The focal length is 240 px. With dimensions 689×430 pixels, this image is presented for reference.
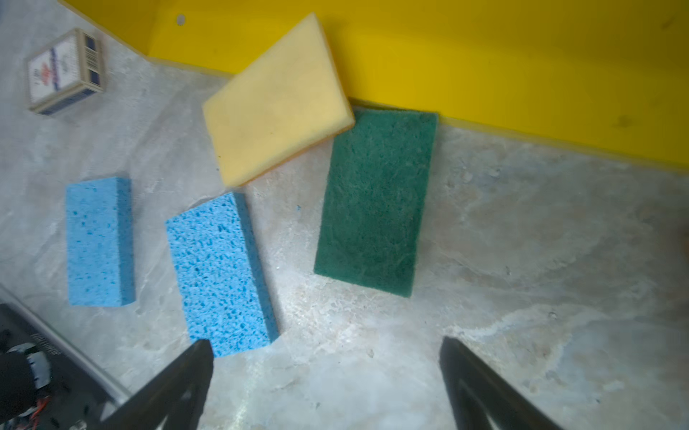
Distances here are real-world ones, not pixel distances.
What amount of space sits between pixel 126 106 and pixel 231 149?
159 mm

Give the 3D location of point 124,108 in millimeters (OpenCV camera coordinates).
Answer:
(-213, -107, 255)

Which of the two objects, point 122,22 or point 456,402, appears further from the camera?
point 122,22

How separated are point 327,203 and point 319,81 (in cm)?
7.7

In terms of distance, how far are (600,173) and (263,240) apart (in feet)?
0.77

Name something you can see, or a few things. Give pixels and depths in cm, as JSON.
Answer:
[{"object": "pale yellow sponge", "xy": [277, 100], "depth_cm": 17.3}, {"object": "small printed box", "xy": [65, 72], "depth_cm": 25.4}]

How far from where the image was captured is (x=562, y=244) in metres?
0.15

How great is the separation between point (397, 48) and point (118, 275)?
0.31 meters

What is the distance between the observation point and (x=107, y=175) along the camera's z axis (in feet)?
0.85

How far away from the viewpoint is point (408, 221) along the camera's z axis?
160 mm

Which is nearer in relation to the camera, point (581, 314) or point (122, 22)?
point (581, 314)

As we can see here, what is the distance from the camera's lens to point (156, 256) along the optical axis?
0.24m

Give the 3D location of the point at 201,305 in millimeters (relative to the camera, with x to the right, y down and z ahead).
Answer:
(-106, 72, 206)

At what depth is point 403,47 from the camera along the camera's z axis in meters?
0.17

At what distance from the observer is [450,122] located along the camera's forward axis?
169 millimetres

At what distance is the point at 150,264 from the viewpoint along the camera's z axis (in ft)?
0.79

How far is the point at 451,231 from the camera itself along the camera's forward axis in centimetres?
17.0

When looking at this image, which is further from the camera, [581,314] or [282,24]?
[282,24]
